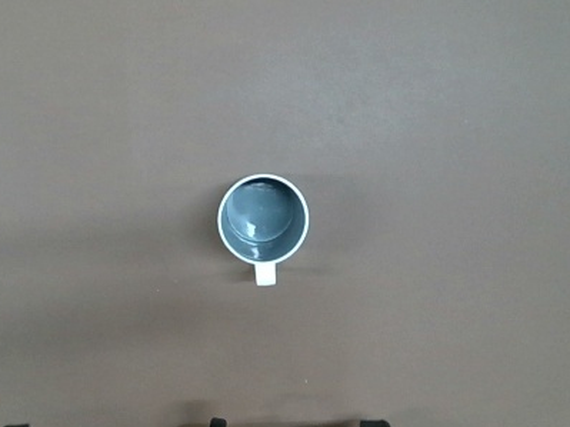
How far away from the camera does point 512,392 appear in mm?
639

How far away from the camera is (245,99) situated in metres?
0.579

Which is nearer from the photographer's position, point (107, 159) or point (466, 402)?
point (107, 159)

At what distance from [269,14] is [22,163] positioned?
30.4cm

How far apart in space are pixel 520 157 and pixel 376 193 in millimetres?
154

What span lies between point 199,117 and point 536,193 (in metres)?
0.365

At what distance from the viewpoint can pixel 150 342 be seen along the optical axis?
60.8 centimetres

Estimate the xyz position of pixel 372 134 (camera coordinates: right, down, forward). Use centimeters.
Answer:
(9.0, -8.2, 59.2)

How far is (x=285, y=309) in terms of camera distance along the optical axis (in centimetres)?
61.2

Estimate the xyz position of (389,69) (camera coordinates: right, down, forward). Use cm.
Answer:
(10.6, -14.8, 58.3)

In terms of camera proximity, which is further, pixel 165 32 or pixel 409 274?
pixel 409 274

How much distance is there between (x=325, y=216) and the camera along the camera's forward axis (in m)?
0.601

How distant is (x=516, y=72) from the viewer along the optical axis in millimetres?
591

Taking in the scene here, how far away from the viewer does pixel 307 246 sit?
60.4 centimetres

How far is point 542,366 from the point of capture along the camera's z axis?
2.089ft

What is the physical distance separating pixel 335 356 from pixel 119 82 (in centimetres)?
37.9

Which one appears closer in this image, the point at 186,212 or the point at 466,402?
the point at 186,212

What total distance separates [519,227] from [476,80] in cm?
16.3

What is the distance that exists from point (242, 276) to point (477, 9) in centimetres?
36.6

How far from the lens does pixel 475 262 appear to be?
2.021 feet

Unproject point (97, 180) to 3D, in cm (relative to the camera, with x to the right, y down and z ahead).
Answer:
(-20.1, -3.5, 58.0)
